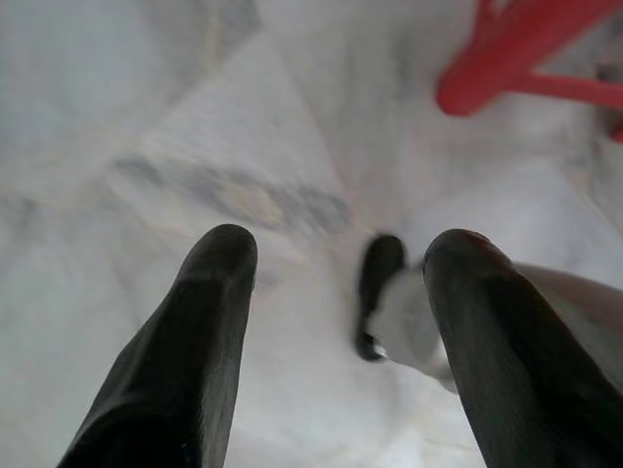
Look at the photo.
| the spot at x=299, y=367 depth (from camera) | 63.1 cm. |
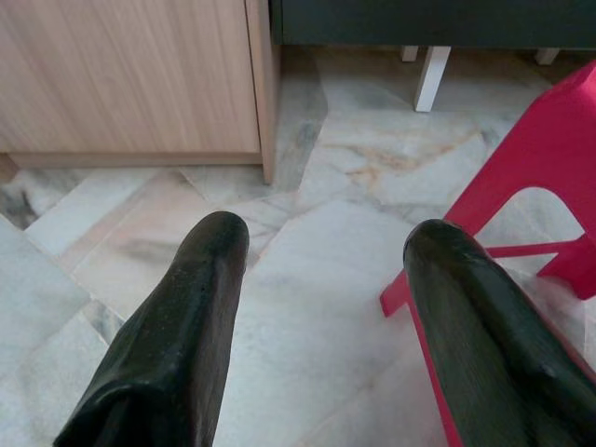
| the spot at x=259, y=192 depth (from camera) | 78.6 cm. |
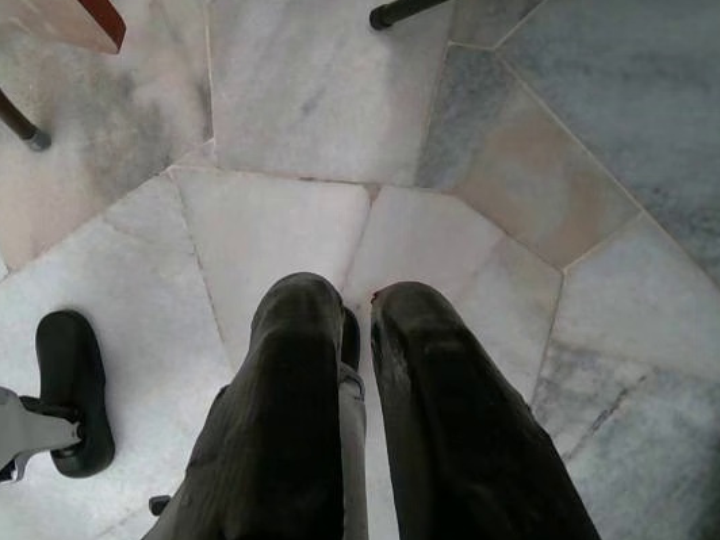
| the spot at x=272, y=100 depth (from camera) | 63.7 cm. |
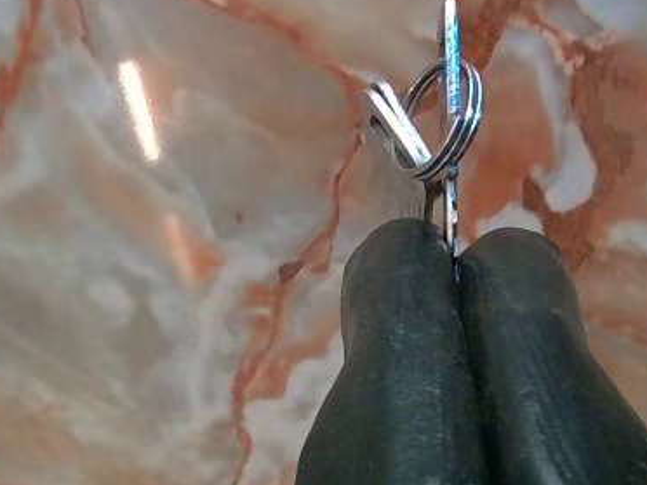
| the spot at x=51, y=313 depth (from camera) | 39.1 cm. |
